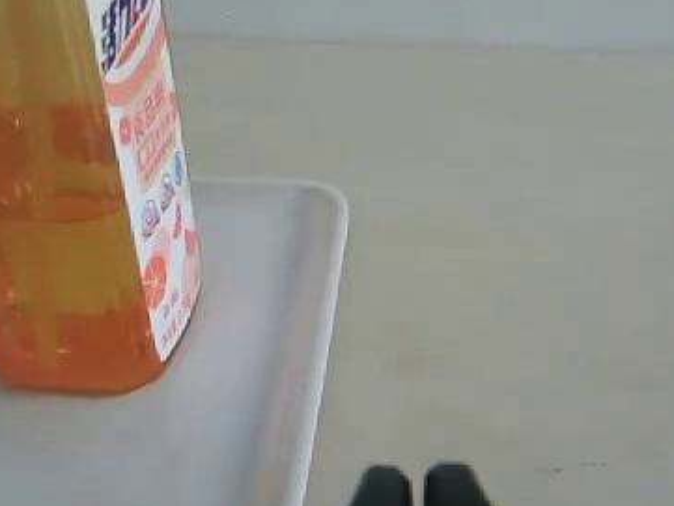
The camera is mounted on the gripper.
Input: Is the surface at <467, 221> in front of the surface at <0, 281>, as seen from the camera? Write 1 for yes and 0 for no.
Output: 0
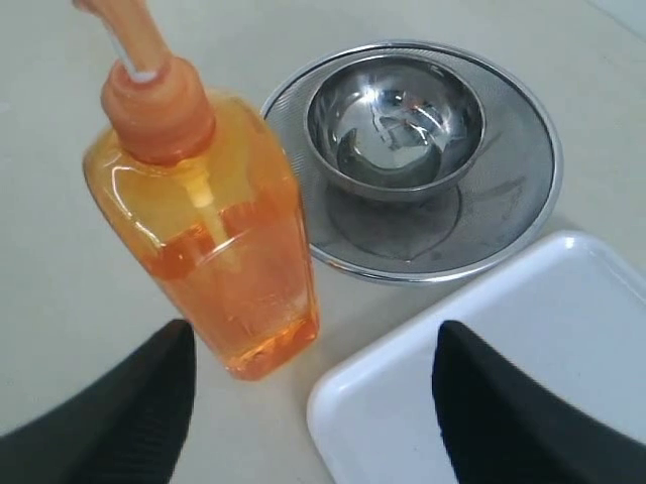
Input: Is the surface at <598, 141> in front of the surface at <151, 235>, as seen from the camera? Write 1 for yes and 0 for no.
Output: 0
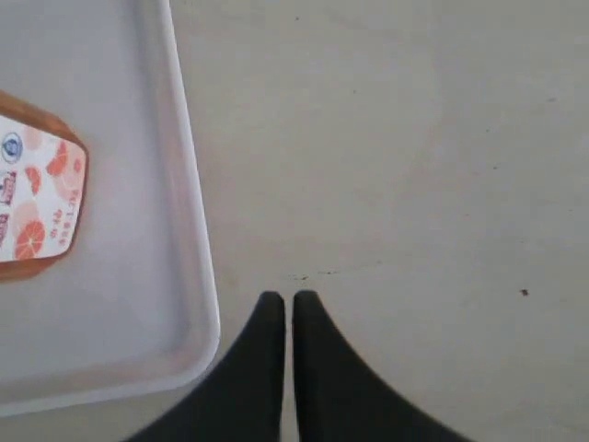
Input: Is the surface at <271, 428> in front of the surface at <192, 188>, as seen from the camera? Write 1 for yes and 0 for no.
Output: 1
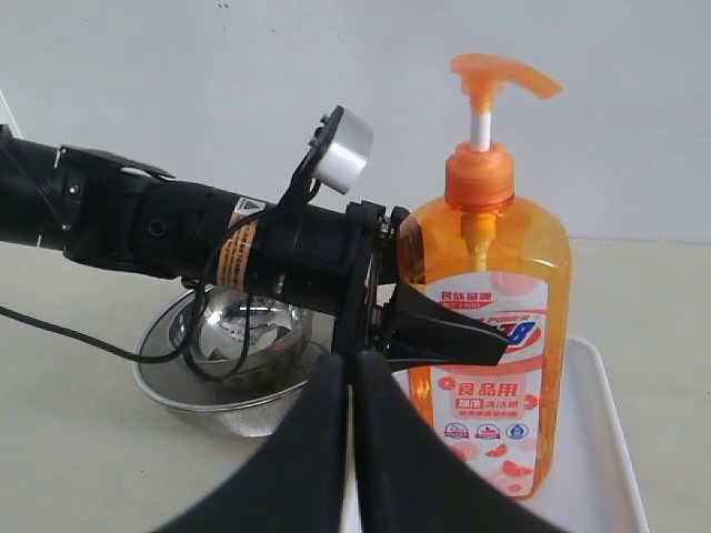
Input: Is the surface at <150, 126> in front of the surface at <148, 492>, as seen from the camera? Write 1 for yes and 0 for no.
Output: 0
